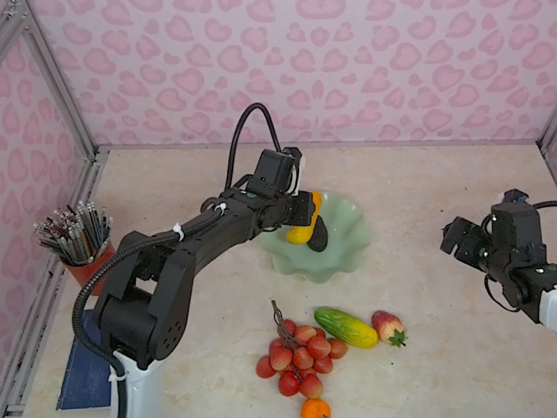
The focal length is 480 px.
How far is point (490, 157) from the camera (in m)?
1.215
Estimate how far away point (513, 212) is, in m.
0.671
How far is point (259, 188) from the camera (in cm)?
78.8
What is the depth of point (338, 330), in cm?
88.1
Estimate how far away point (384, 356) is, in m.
0.887
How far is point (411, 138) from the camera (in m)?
1.264
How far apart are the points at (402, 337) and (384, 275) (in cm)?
15.4
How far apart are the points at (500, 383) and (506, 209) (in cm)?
36.5
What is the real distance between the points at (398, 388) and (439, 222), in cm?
39.2
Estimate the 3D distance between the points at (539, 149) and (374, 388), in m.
0.783
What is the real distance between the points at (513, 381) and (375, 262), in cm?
33.0
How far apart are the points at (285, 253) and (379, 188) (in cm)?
30.1
